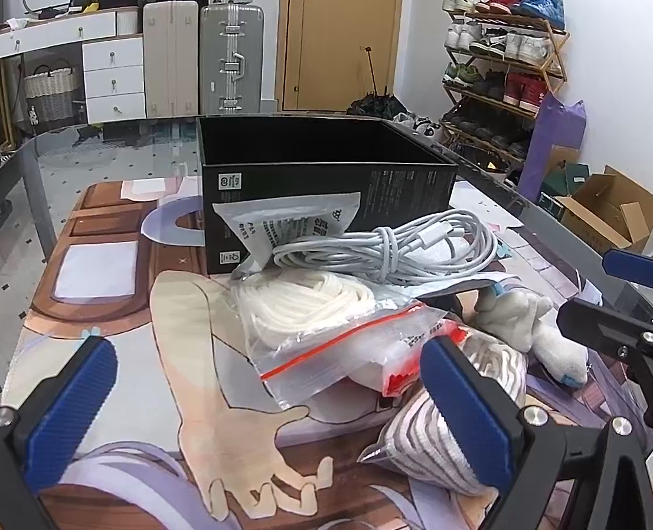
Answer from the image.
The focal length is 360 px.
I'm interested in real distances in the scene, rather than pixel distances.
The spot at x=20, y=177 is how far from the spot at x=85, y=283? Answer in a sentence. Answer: I'd say 0.36 metres.
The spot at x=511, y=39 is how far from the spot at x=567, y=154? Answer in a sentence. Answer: I'd say 0.56 metres.
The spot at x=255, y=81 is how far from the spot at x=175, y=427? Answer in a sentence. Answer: I'd say 1.98 metres.
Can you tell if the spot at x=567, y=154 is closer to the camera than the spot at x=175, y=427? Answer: No
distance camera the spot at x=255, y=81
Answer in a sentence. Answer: The depth is 1.77 metres.
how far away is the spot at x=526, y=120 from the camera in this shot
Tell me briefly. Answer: About 1.48 metres.
